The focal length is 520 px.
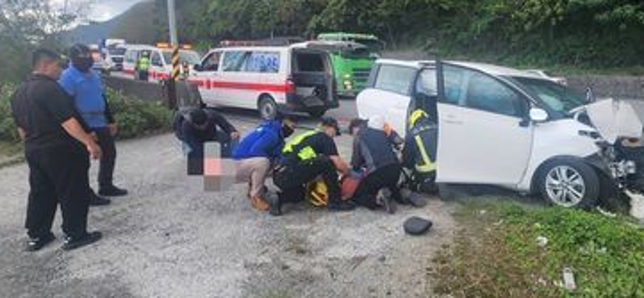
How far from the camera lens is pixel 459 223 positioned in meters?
4.89

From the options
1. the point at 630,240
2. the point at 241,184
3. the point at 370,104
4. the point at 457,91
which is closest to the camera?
the point at 630,240

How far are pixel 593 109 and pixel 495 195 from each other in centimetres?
142

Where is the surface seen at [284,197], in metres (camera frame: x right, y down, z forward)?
(-0.36, 0.50, 5.57)

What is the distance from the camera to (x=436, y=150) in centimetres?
569

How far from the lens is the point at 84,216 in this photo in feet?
16.8

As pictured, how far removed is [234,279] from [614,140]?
3.89 metres

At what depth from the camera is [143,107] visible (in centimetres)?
1144

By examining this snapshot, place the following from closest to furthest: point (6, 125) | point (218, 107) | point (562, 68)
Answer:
point (6, 125) → point (218, 107) → point (562, 68)

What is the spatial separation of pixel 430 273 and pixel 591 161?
7.58 ft

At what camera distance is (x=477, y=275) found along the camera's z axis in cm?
372

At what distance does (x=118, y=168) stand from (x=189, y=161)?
232 cm

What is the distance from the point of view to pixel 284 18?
3070 cm

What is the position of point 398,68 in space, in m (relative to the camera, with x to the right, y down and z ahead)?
(1.17, -1.21, 7.75)

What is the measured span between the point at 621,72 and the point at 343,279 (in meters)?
15.9

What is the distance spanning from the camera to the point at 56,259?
4860mm

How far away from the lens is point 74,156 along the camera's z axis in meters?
4.85

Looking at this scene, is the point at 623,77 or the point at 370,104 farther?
the point at 623,77

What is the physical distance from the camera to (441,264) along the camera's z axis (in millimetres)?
4001

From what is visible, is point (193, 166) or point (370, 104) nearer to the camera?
point (193, 166)

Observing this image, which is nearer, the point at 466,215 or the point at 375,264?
the point at 375,264

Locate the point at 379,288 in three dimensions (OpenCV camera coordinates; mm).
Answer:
(421, 995, 3760)

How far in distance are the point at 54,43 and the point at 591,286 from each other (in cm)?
1450
